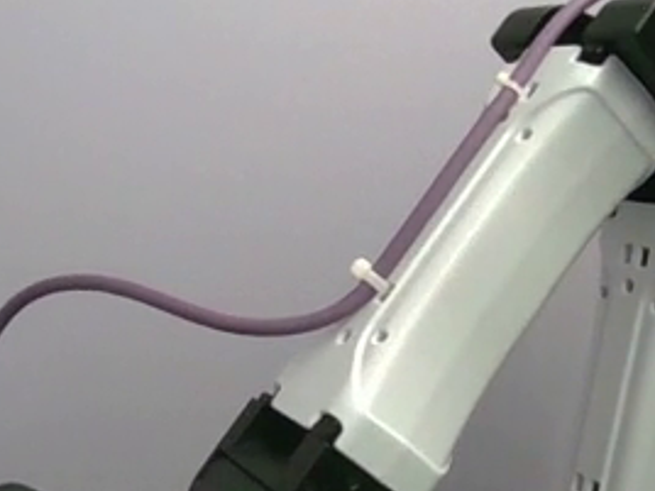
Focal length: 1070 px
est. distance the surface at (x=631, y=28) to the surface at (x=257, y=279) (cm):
45
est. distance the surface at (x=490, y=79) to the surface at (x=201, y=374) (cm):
30
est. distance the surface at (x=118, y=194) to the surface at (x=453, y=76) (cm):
26
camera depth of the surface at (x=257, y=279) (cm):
79
